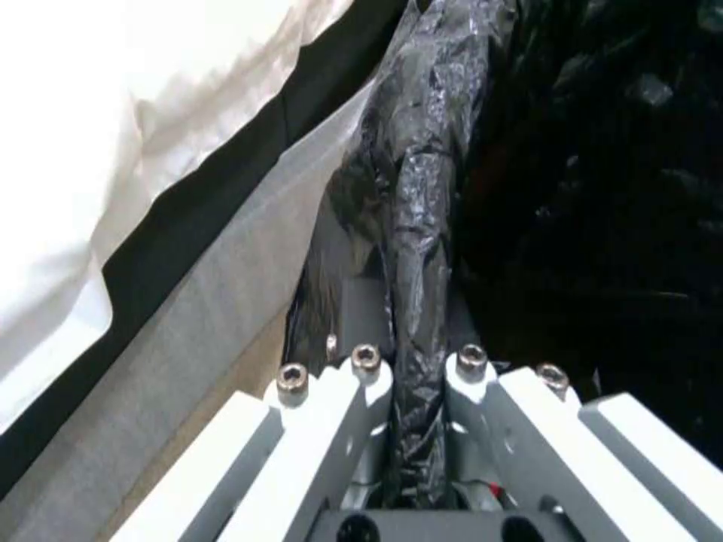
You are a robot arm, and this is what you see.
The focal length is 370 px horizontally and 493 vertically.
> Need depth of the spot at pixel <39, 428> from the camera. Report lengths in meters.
0.280
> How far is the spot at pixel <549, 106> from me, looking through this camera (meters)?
0.168
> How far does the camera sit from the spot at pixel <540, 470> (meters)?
0.067
